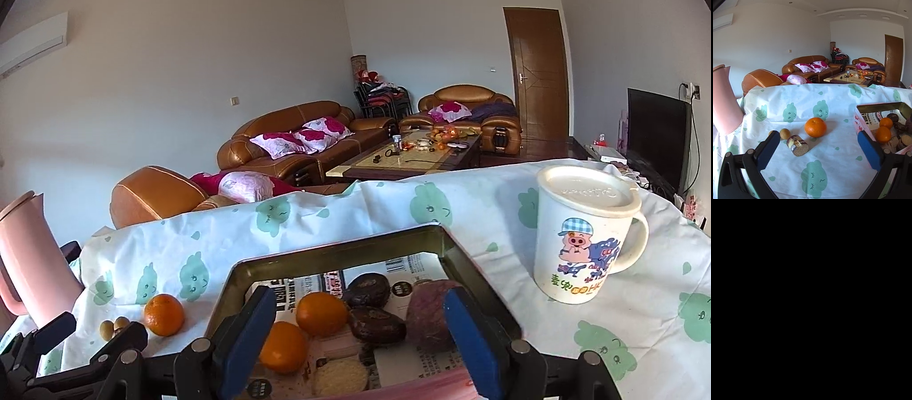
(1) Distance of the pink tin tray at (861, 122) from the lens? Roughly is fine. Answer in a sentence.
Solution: I'd estimate 17 cm.
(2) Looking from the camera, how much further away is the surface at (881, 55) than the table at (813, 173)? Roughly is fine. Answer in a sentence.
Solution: Depth difference is 275 cm.
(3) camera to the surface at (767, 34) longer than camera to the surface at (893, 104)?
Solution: Yes.
